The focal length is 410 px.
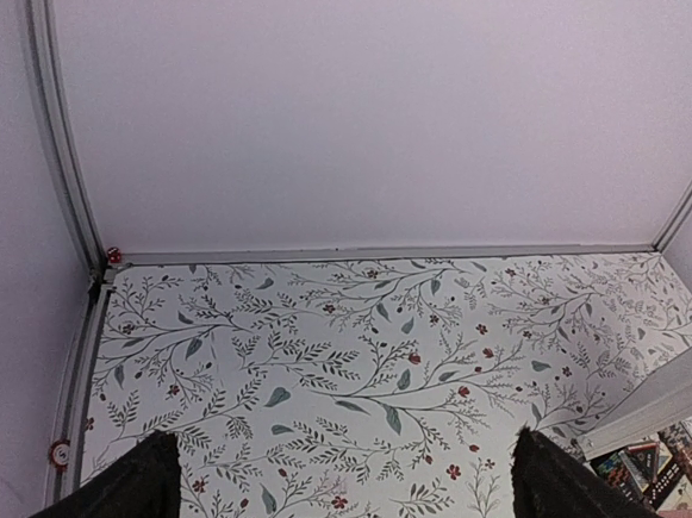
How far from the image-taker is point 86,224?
483 millimetres

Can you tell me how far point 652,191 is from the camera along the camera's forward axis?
677 mm

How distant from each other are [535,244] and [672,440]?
0.426 metres

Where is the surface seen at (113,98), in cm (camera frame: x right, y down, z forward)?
(-26.9, -18.6, 39.3)

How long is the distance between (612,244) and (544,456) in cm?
86.7

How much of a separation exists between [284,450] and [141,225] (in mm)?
364

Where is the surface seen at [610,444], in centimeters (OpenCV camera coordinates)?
(26.8, 19.0, 32.3)

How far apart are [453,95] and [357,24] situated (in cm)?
15.6

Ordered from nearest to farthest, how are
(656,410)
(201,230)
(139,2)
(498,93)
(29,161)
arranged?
(656,410), (139,2), (29,161), (498,93), (201,230)

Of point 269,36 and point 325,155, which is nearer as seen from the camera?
point 269,36

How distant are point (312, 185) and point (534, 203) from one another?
37.8cm

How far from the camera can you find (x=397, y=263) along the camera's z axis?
60.6 cm

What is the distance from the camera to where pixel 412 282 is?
583 mm

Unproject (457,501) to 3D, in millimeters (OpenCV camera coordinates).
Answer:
(117, 255, 363)

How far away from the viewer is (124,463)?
0.073 meters

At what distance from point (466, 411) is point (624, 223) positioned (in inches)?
23.52

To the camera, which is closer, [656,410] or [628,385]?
[656,410]

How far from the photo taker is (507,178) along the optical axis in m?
0.589

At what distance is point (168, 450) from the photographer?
0.290 ft

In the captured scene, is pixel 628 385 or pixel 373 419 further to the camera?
pixel 628 385

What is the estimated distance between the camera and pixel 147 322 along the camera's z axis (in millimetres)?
464

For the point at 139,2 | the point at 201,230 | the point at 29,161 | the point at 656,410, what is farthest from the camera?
the point at 201,230

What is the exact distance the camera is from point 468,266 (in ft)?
2.054
